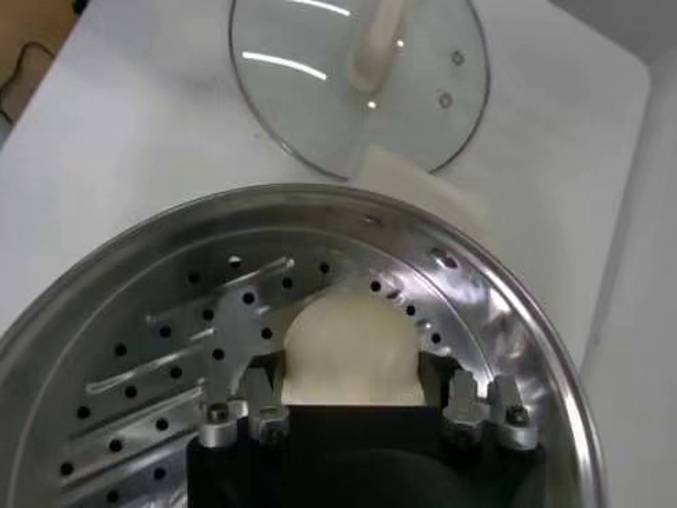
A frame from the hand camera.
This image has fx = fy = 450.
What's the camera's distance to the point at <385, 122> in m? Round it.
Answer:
It's 0.46 m away.
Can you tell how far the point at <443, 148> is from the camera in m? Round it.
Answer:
The camera is 0.47 m from the point at <443, 148>.
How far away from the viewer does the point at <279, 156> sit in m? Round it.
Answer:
Maybe 0.43 m.
